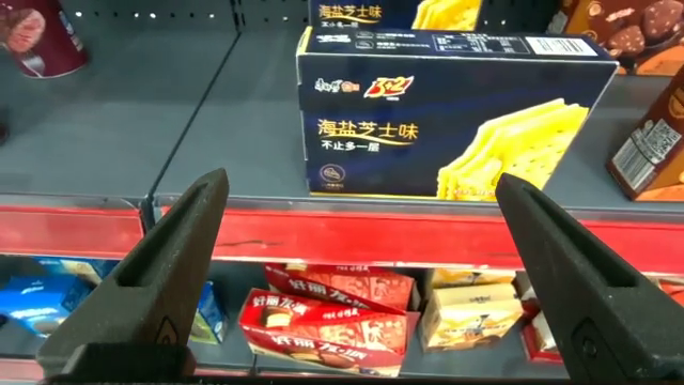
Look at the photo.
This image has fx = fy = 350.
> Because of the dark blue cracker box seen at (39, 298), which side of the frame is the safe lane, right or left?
Right
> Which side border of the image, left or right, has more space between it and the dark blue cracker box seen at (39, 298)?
Right
